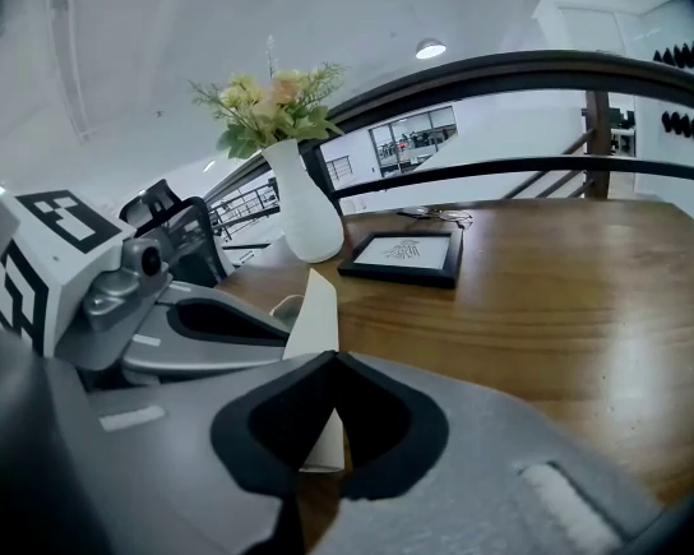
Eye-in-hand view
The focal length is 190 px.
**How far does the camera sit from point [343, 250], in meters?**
0.338 meters or so.

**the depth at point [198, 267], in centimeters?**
73.3 centimeters, roughly.

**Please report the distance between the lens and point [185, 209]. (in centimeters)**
Estimated at 65.8 centimeters.

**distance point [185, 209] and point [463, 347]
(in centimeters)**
Estimated: 101.5 centimeters.

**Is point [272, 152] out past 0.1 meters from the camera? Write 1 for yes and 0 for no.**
1

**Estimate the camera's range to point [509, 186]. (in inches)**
It's about 49.6 inches away.

